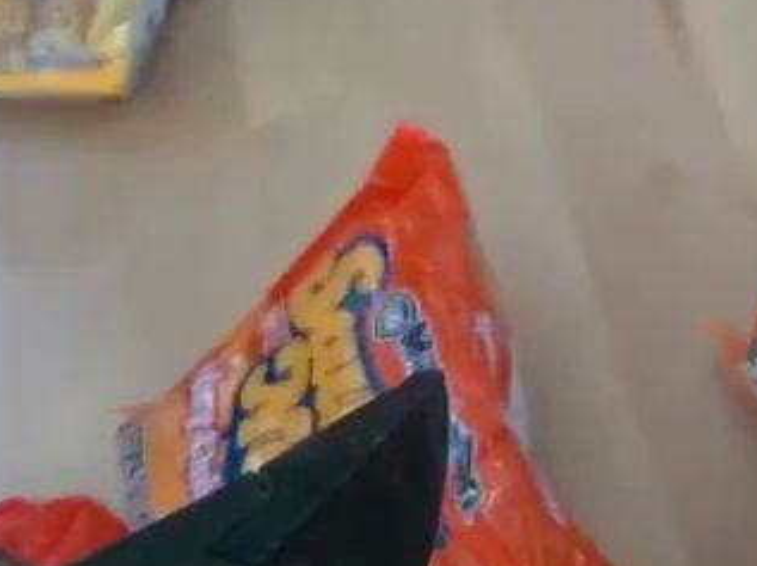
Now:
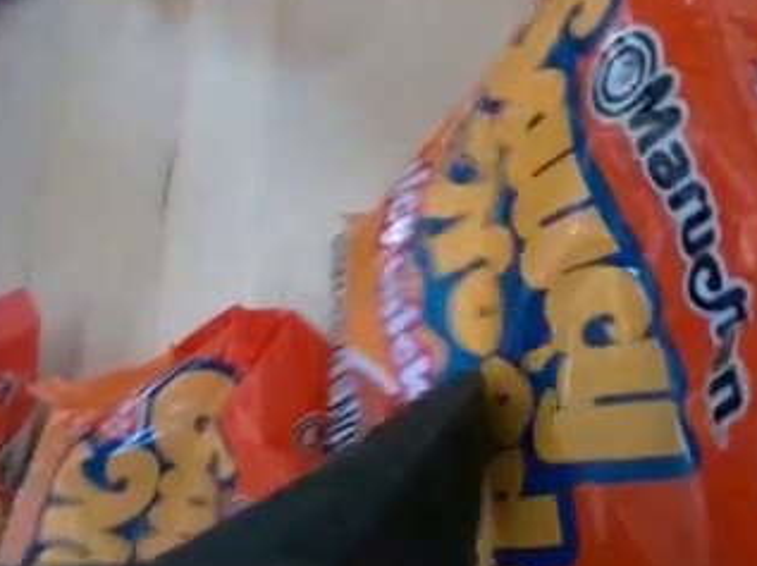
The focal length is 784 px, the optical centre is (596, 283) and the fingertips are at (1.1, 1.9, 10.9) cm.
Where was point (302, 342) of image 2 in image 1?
[100, 527]
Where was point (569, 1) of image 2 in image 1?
[352, 269]
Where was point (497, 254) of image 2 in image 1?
[296, 425]
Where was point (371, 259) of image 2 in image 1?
[177, 443]
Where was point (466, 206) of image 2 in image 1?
[263, 397]
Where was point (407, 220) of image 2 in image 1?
[208, 410]
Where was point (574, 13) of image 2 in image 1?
[357, 277]
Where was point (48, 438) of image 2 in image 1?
out of view
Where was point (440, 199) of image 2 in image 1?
[252, 395]
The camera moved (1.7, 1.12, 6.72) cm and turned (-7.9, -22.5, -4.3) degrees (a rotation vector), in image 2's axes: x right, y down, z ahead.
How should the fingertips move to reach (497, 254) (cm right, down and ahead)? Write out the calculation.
In image 1: (296, 425)
Lens distortion: small
Corrected for the turn = (296, 425) rotated by (7.9, 22.5, 4.3) degrees = (614, 299)
Shift in x = 614 − 497 = 117 px
Pixels from centre = 614 − 596 = 18 px
Depth = (focal length × move right − pixels from centre × move ahead) ÷ shift = (784 × 1.7 − 18 × 6.72) ÷ 117 = (1332.8 − 120.96) ÷ 117 = 1211.84 ÷ 117 = 10.4 cm
Right of the camera = (x − centre x) × depth ÷ focal length = (497 − 596) × 10.4 ÷ 784 = -1.3 cm
Down from the camera = (y − centre y) × depth ÷ focal length = (254 − 283) × 10.4 ÷ 784 = -0.4 cm
Offset = (right, down, depth) − fingertips = (-1.3, -0.4, 10.4) − (1.1, 1.9, 10.9) = (-2.4, -2.3, -0.5) cm
Between the fingers? no
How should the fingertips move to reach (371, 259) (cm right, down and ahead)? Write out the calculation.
In image 1: (177, 443)
Lens distortion: small
Corrected for the turn = (177, 443) rotated by (7.9, 22.5, 4.3) degrees = (517, 303)
Shift in x = 517 − 371 = 146 px
Pixels from centre = 517 − 596 = -79 px
Depth = (focal length × move right − pixels from centre × move ahead) ÷ shift = (784 × 1.7 − (-79) × 6.72) ÷ 146 = (1332.8 − (-530.88)) ÷ 146 = 1863.68 ÷ 146 = 12.8 cm
Right of the camera = (x − centre x) × depth ÷ focal length = (371 − 596) × 12.8 ÷ 784 = -3.7 cm
Down from the camera = (y − centre y) × depth ÷ focal length = (259 − 283) × 12.8 ÷ 784 = -0.4 cm
Offset = (right, down, depth) − fingertips = (-3.7, -0.4, 12.8) − (1.1, 1.9, 10.9) = (-4.8, -2.3, 1.9) cm
Between the fingers? no
